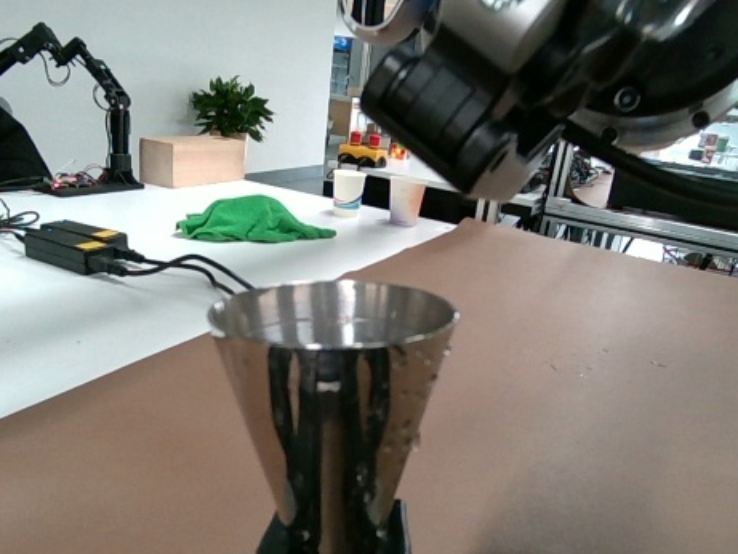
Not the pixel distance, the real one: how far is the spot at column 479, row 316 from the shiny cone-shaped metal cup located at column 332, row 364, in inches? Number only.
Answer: 25.5
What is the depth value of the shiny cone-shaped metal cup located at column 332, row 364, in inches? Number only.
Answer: 3.9
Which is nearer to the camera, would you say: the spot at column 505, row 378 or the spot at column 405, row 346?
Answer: spot at column 405, row 346
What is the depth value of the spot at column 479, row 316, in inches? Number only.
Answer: 28.8
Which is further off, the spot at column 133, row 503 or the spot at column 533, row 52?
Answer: spot at column 133, row 503
